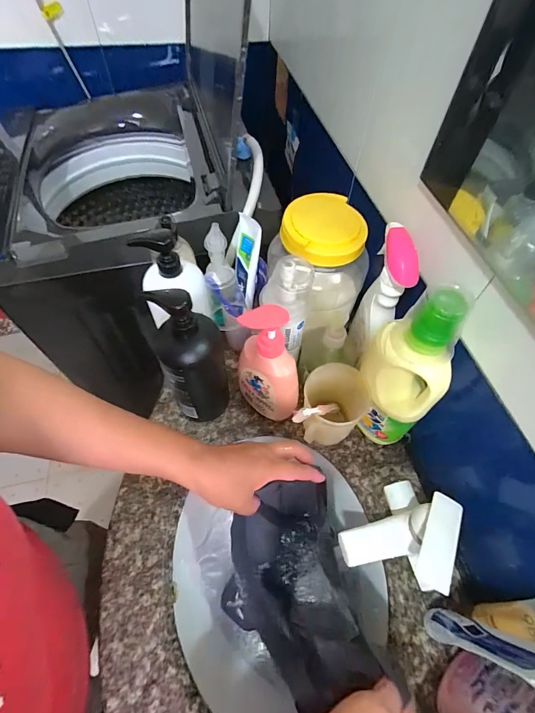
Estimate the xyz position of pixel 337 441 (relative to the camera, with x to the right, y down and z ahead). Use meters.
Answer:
(0.105, 0.127, 0.518)

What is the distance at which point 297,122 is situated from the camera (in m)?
0.773

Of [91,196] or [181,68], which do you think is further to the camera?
[91,196]

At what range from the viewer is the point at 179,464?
35.3 cm

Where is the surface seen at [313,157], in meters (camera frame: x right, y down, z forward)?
(0.104, -0.452, 0.786)

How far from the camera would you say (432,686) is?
391 mm

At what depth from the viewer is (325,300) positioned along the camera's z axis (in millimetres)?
582

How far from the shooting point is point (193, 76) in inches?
33.28

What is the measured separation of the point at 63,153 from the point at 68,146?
0.87 inches

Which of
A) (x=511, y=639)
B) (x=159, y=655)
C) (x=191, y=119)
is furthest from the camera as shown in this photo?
(x=191, y=119)

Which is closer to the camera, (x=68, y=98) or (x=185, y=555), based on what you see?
(x=185, y=555)

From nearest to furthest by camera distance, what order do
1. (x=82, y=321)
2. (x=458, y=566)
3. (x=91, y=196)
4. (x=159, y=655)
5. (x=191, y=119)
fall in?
(x=159, y=655)
(x=458, y=566)
(x=82, y=321)
(x=191, y=119)
(x=91, y=196)

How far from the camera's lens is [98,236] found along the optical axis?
59.6 cm

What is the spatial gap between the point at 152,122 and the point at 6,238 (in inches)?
19.88

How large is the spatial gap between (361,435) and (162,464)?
31.8 cm

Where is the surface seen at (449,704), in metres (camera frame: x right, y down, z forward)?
(0.189, 0.361, 0.359)

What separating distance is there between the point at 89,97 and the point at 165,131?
18.5 cm

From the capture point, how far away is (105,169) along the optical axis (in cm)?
91.5

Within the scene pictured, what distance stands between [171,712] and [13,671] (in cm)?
25.5

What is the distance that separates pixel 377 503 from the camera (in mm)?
495

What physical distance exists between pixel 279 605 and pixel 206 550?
0.130 metres

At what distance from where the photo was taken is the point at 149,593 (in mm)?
427

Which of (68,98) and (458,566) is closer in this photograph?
(458,566)
